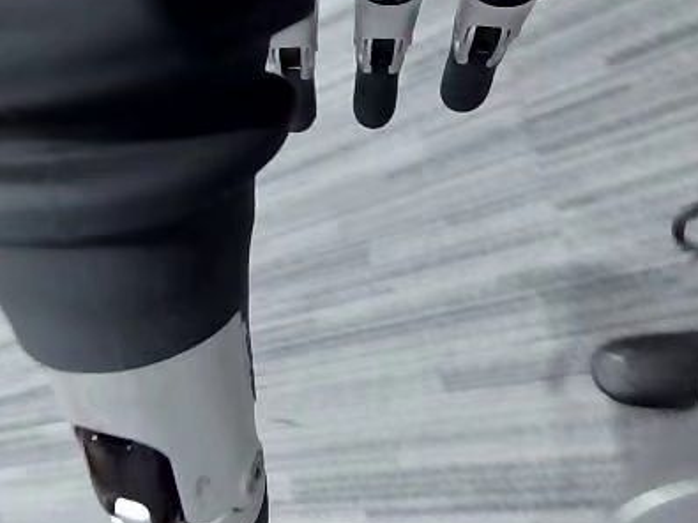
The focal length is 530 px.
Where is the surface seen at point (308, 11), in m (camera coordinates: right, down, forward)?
(-0.005, -0.033, 0.068)

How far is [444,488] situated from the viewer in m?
0.61

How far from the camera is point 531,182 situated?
0.61m

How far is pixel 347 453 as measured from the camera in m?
0.66

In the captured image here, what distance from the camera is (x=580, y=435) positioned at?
1.864ft

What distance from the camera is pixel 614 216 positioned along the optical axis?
578mm

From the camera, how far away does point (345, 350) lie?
67.6 cm

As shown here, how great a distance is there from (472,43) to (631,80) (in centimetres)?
51.6

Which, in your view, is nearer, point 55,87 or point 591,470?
point 55,87

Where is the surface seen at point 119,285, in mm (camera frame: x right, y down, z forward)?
(-27, 3, 60)

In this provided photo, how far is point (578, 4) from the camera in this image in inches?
24.28

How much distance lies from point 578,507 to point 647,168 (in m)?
0.34

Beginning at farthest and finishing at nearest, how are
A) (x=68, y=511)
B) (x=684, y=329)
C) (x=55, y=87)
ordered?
(x=68, y=511)
(x=684, y=329)
(x=55, y=87)

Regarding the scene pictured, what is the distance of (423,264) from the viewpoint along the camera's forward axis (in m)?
0.65

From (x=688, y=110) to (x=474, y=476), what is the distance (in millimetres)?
435

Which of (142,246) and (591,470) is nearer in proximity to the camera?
(142,246)

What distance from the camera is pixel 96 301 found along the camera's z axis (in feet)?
0.20

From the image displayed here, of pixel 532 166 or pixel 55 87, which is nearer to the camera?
pixel 55 87

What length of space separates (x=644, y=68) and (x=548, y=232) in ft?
0.65

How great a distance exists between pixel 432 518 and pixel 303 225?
380 millimetres

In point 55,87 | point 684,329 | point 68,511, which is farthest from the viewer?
point 68,511

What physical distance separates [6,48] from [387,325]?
62.3 centimetres

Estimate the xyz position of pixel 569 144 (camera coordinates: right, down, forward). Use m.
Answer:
(0.238, -0.129, 0.601)
